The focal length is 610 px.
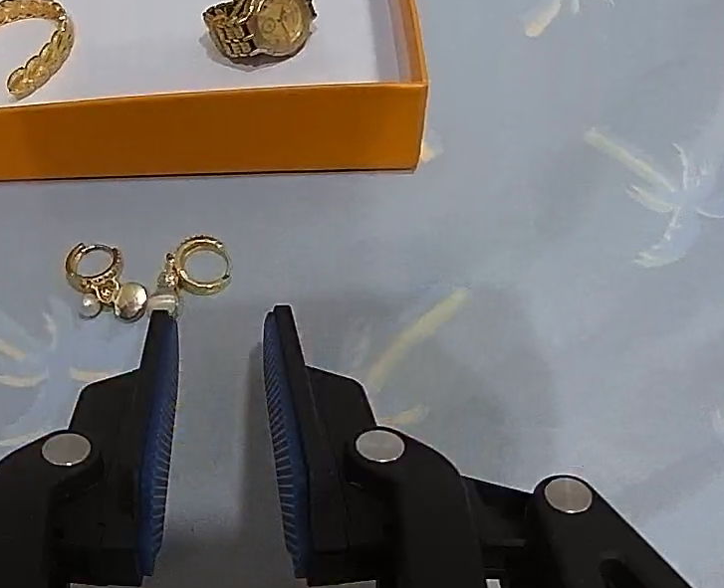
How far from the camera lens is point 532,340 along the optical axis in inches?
5.54

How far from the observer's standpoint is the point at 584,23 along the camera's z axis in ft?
0.621

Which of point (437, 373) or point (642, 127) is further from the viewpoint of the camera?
point (642, 127)

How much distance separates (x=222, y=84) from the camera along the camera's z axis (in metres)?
0.176

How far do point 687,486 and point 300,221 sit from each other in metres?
0.117

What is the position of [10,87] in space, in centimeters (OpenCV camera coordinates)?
(-11.3, -6.5, 16.8)

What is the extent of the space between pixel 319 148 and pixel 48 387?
9.0cm

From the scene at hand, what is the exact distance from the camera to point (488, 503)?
0.275 ft

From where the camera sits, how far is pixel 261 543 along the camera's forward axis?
4.74 inches

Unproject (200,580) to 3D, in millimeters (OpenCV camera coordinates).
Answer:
(-30, 61, 116)

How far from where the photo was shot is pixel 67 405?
132 mm

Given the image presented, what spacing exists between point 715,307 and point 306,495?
0.119 m

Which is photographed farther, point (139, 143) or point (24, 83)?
point (24, 83)

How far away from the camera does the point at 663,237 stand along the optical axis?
15.2 centimetres

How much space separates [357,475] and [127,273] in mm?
92

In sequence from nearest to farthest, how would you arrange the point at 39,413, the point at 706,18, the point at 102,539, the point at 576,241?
the point at 102,539, the point at 39,413, the point at 576,241, the point at 706,18

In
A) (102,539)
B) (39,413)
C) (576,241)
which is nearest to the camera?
(102,539)

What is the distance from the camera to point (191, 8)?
194 millimetres

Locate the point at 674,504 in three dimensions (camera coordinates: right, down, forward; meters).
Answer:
(0.073, 0.050, 0.122)

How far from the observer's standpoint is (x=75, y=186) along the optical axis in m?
0.159

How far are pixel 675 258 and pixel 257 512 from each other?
119 millimetres

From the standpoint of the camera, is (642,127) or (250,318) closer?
(250,318)

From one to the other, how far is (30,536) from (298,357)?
5.6cm
